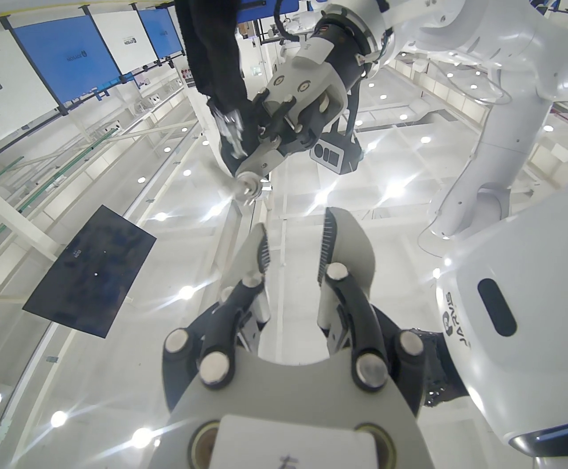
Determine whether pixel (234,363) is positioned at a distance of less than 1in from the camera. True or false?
False.
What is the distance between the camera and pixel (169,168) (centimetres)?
495.9cm from the camera.
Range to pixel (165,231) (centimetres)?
Around 427.2cm.
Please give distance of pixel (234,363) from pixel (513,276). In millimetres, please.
Somewhere around 311mm.
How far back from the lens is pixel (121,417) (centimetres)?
Pixel (121,417) sits about 247.3cm away.
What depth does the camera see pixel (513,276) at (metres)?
Its depth is about 0.222m.
